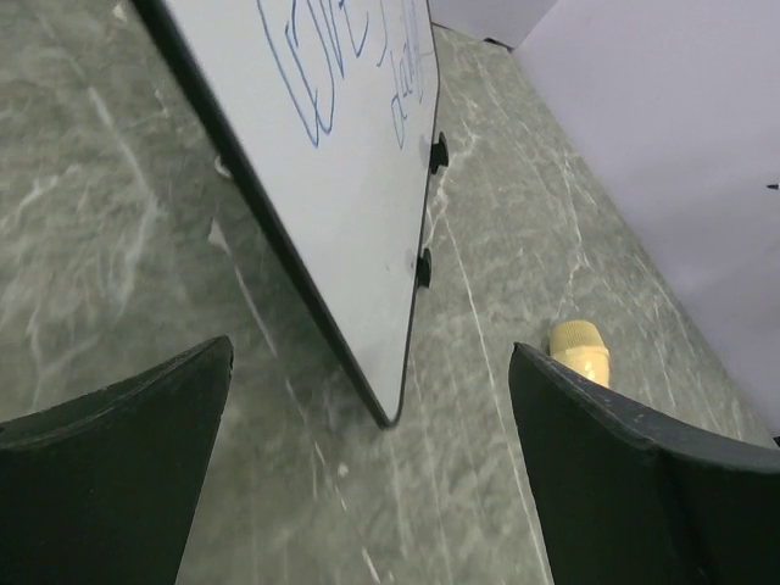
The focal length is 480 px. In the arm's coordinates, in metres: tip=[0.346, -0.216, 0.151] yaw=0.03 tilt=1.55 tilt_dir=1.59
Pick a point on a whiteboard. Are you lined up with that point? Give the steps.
Whiteboard: at (312, 94)
Where the gripper would land if lowered straight down: (236, 469)
Gap right in the picture: about -0.037 m (measured parallel to the ground, though from here the point appears right of the landing spot)
Gap up in the picture: about 0.094 m
Picture right, in the arm's axes = (cos(yaw), sin(yaw)) = (cos(0.03), sin(0.03)) = (1.000, 0.030)
Picture up, in the arm's axes = (-sin(yaw), cos(yaw)) = (-0.030, 1.000)
Move = gap right * picture right + gap up * picture up = -0.037 * (1.000, 0.030) + 0.094 * (-0.030, 1.000) = (-0.040, 0.093) m
Target = tip + move = (0.346, -0.216) + (-0.040, 0.093) = (0.306, -0.123) m
Length of the move = sqrt((-0.040)^2 + 0.093^2) = 0.101 m
Lined up (within 0.02 m)? 0.101 >= 0.02, so no
